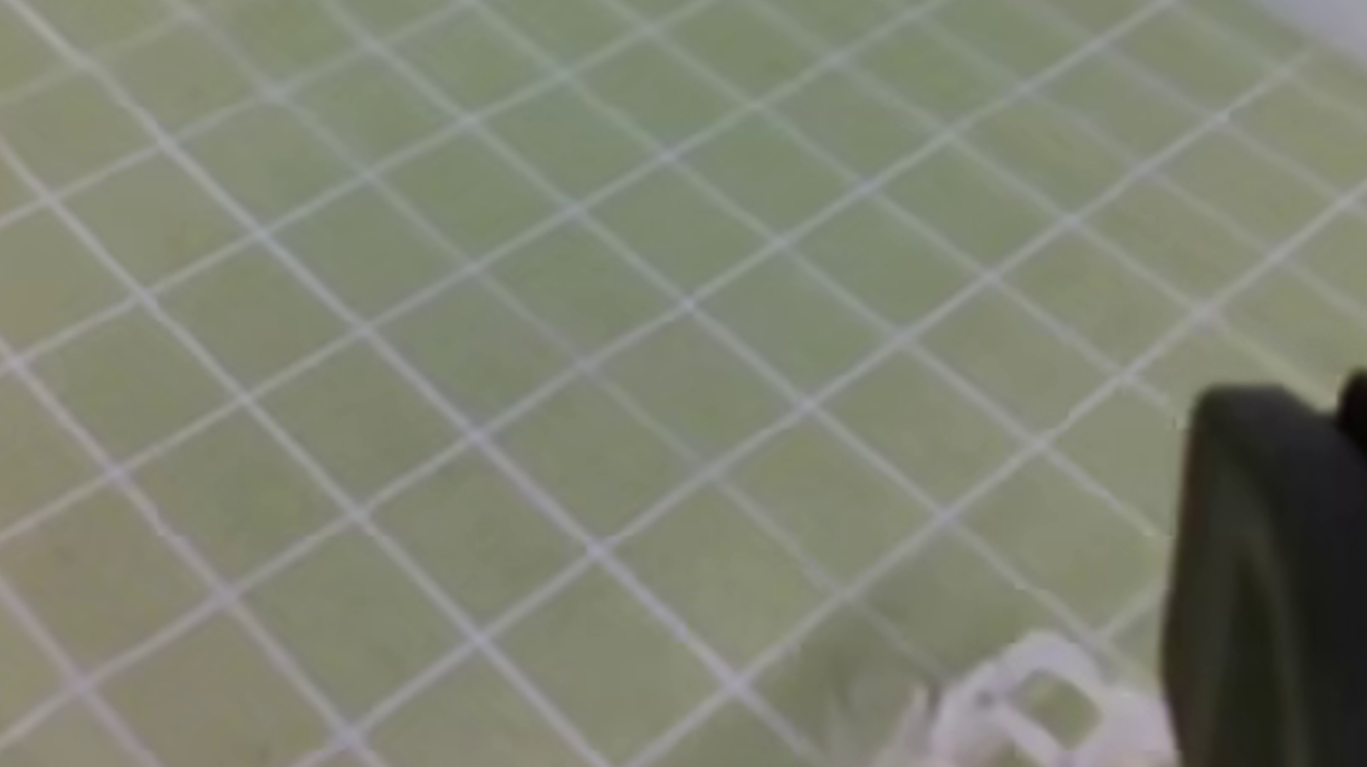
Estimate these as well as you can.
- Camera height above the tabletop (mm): 407
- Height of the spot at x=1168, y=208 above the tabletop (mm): 0
